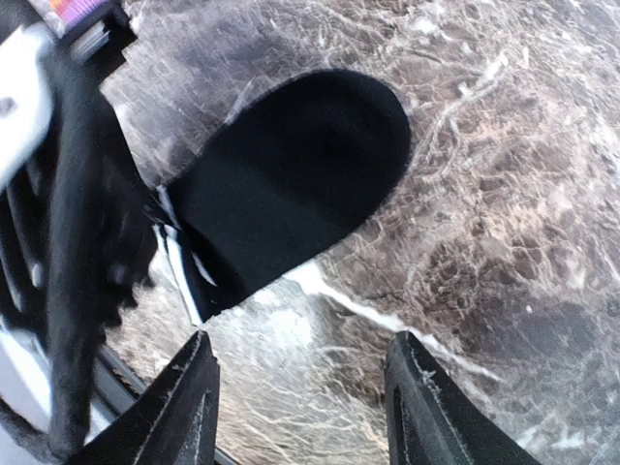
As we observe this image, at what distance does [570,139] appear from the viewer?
11.1 centimetres

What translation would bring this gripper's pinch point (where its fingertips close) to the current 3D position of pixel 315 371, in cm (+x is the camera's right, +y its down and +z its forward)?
(0.6, 3.3, 6.1)

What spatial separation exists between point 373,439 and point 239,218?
0.12 metres

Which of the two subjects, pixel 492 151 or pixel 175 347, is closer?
pixel 492 151

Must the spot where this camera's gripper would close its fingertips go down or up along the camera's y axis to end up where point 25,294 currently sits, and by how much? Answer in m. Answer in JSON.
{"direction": "up", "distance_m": 0.022}

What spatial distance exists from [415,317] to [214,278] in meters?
0.10

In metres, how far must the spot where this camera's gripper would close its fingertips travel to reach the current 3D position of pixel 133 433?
0.05

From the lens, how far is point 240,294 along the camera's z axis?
0.502 feet

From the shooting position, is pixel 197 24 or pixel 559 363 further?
pixel 197 24

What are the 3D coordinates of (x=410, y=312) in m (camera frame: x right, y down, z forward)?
(0.046, 0.033, 0.131)

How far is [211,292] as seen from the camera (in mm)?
155

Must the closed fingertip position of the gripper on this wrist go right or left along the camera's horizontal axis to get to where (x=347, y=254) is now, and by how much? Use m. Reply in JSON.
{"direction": "right", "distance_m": 0.019}

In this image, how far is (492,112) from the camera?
0.12 m

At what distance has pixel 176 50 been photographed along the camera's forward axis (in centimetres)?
17.3

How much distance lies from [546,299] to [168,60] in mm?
238

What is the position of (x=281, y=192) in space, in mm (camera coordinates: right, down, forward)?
(-8, -19, 148)

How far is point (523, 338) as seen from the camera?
0.380 ft

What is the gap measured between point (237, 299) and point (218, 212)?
0.04 meters

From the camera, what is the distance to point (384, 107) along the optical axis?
13.7 cm

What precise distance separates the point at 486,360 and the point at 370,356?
0.170ft

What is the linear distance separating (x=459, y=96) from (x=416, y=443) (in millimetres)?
134

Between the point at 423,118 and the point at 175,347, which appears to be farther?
the point at 175,347

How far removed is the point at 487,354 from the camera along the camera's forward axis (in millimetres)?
120

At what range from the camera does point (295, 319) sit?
0.477ft

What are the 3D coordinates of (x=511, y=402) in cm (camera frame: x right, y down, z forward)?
(9.4, 7.6, 11.5)
